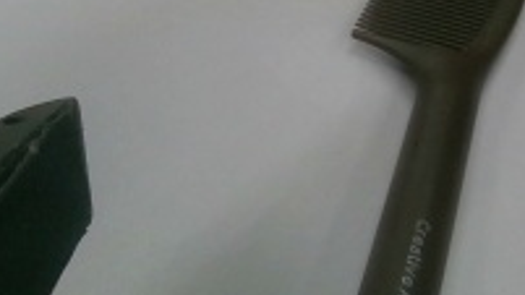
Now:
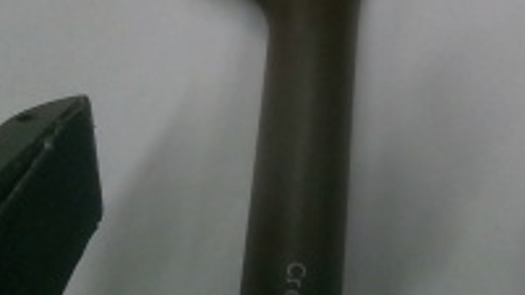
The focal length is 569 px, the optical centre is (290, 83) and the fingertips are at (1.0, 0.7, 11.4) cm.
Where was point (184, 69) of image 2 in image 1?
[350, 105]
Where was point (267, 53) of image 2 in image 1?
[412, 111]
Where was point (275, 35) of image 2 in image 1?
[420, 99]
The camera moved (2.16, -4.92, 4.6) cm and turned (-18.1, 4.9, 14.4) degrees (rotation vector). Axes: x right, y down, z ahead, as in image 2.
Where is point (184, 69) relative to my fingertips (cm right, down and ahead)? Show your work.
Same point in image 1: (350, 105)
Lens distortion: small
With the camera's turn undone = (350, 105) rotated by (18.1, -4.9, -14.4) degrees = (283, -87)
Shift in y = -87 - 69 = -156 px
Pixels from centre = -87 - 83 = -170 px
Depth = (focal length * move down - pixels from centre * move ahead) / shift = (569 * (-4.92) - (-170) * 4.6) / (-156) = (-2799.48 - (-782)) / (-156) = -2017.48 / (-156) = 12.9 cm
Right of the camera = (x - centre x) * depth / focal length = (184 - 290) * 12.9 / 569 = -2.4 cm
Down from the camera = (y - centre y) * depth / focal length = (69 - 83) * 12.9 / 569 = -0.3 cm
From the fingertips = (right, down, depth) - fingertips = (-2.4, -0.3, 12.9) - (1.0, 0.7, 11.4) = (-3.4, -1.0, 1.5) cm
Between the fingers? no
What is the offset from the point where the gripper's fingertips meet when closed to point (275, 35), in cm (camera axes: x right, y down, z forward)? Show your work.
Same point in image 1: (420, 99)
Lens distortion: small
With the camera's turn undone = (420, 99) rotated by (18.1, -4.9, -14.4) degrees = (352, -111)
Shift in y = -111 - 35 = -146 px
Pixels from centre = -111 - 83 = -194 px
Depth = (focal length * move down - pixels from centre * move ahead) / shift = (569 * (-4.92) - (-194) * 4.6) / (-146) = (-2799.48 - (-892.4)) / (-146) = -1907.08 / (-146) = 13.1 cm
Right of the camera = (x - centre x) * depth / focal length = (275 - 290) * 13.1 / 569 = -0.3 cm
Down from the camera = (y - centre y) * depth / focal length = (35 - 83) * 13.1 / 569 = -1.1 cm
From the fingertips = (right, down, depth) - fingertips = (-0.3, -1.1, 13.1) - (1.0, 0.7, 11.4) = (-1.3, -1.8, 1.7) cm
Between the fingers? no
